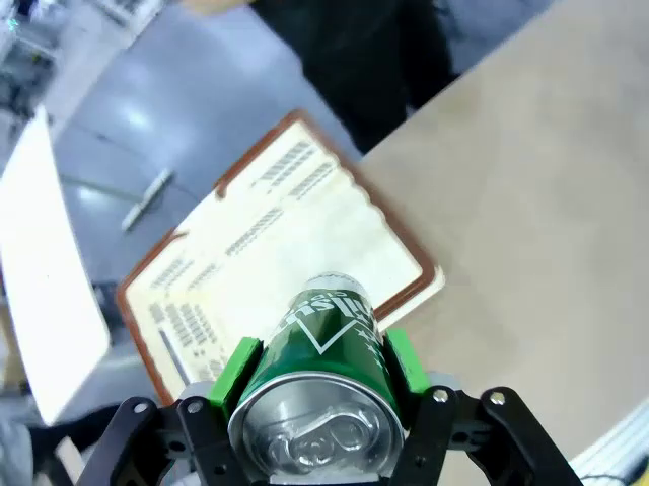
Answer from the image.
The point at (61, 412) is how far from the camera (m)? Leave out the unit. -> 0.858
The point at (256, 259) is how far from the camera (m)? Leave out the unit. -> 0.637
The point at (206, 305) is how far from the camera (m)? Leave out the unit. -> 0.656
